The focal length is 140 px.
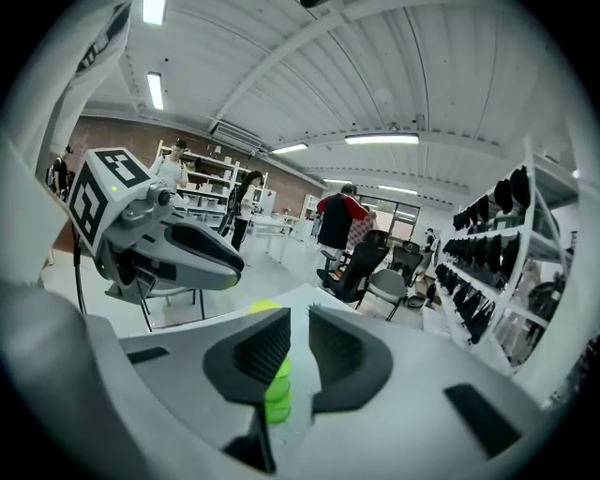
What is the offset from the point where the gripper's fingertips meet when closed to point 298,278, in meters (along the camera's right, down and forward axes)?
(-0.015, 0.659, 2.249)

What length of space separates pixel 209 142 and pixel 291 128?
230.7 cm

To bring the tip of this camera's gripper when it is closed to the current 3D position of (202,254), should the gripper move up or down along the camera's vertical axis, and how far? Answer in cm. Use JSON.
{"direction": "up", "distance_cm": 3.7}

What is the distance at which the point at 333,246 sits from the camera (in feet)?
5.58

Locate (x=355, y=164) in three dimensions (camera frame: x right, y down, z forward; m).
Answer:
(1.640, -2.139, 3.715)

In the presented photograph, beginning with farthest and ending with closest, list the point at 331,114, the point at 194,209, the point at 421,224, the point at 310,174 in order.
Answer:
the point at 310,174
the point at 421,224
the point at 194,209
the point at 331,114

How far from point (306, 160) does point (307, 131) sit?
6.025 ft

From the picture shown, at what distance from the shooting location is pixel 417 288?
2847 millimetres

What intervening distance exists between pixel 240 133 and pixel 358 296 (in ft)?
14.09

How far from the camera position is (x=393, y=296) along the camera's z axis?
4.630ft

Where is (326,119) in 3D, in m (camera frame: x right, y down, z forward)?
(0.491, -2.154, 2.112)

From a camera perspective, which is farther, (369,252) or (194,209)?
(194,209)

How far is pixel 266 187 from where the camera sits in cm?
459.0

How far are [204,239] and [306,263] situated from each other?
307.3cm

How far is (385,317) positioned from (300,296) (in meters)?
1.97

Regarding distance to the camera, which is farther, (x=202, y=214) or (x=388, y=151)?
(x=202, y=214)

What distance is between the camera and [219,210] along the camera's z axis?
137.11 inches

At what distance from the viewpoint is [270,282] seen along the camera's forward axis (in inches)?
79.83

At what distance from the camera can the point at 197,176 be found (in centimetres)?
302.0

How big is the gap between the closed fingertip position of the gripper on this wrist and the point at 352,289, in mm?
1487

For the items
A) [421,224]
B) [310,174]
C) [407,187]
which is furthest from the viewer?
[310,174]

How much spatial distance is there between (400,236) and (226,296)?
5390 millimetres

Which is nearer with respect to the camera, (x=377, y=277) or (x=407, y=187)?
(x=377, y=277)

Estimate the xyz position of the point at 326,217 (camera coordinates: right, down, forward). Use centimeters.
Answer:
(33.9, -24.5, 175.0)

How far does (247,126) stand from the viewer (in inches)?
110.74

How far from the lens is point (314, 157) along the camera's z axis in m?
4.10

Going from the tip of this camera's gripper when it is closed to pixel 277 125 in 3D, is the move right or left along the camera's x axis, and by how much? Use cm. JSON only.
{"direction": "left", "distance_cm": 48.1}
